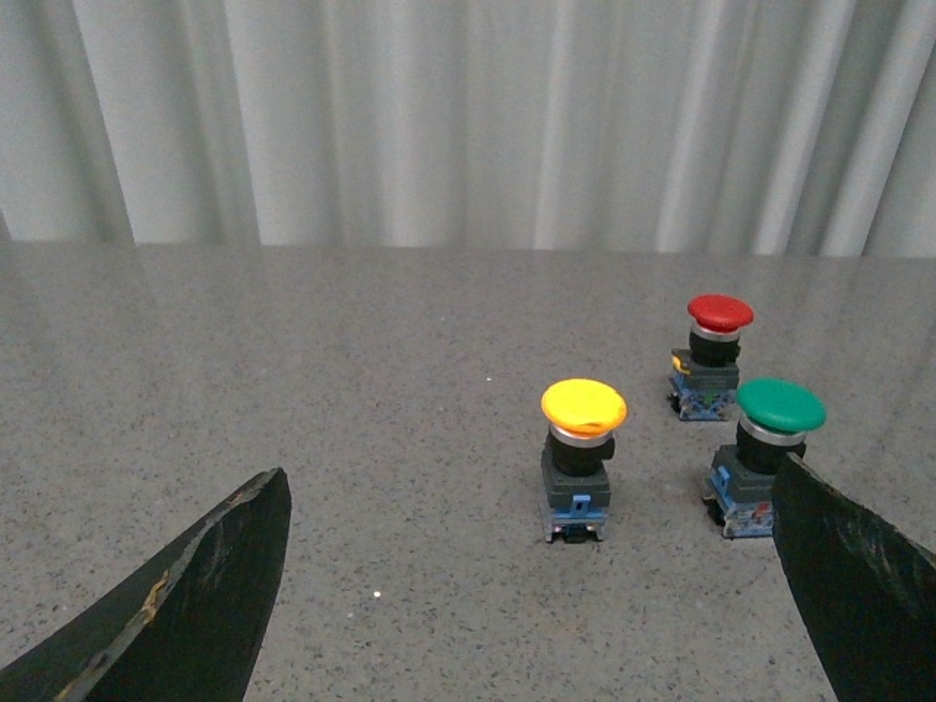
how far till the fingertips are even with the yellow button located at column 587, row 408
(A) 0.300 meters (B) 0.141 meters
(B) 0.141 meters

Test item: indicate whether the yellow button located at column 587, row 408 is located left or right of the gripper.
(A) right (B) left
(A) right

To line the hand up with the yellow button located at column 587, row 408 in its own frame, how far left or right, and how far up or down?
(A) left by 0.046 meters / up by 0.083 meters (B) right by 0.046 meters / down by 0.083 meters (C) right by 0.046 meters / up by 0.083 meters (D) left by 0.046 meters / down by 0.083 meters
(B) right by 0.046 meters / down by 0.083 meters

